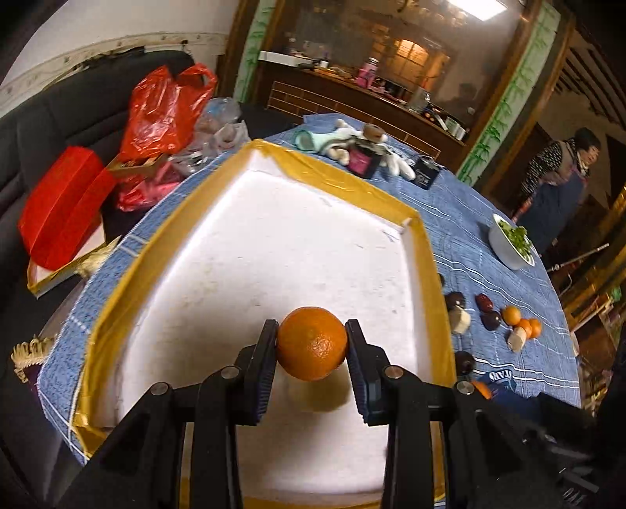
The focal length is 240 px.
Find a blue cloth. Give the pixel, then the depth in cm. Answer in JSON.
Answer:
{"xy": [470, 219], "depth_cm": 45.4}

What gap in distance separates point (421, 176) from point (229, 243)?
427 mm

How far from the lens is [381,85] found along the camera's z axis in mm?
1035

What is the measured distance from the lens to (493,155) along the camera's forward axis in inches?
40.18

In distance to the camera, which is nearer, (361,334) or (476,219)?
(361,334)

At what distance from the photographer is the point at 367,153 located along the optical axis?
0.355 metres

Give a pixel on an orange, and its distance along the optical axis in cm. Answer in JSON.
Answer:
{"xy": [312, 343], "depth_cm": 9.8}

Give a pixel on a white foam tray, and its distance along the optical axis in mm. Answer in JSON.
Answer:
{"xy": [274, 255], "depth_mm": 210}

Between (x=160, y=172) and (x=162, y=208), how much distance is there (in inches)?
20.69

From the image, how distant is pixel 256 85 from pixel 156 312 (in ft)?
4.675

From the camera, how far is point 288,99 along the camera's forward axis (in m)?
1.074

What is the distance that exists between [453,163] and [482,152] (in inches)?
10.97

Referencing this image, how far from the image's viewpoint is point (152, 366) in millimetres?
115

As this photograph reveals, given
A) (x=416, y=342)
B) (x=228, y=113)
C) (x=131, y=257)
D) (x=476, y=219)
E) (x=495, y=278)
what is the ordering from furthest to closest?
(x=228, y=113)
(x=476, y=219)
(x=495, y=278)
(x=416, y=342)
(x=131, y=257)

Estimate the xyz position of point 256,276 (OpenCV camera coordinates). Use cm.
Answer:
(-4.4, 1.0, 18.8)

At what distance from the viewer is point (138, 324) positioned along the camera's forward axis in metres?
0.123

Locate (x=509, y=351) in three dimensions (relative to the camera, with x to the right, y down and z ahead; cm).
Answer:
(28.0, 12.4, 23.9)

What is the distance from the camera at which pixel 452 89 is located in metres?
0.892

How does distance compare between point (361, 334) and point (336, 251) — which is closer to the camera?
point (361, 334)

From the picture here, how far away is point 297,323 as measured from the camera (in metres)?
0.104
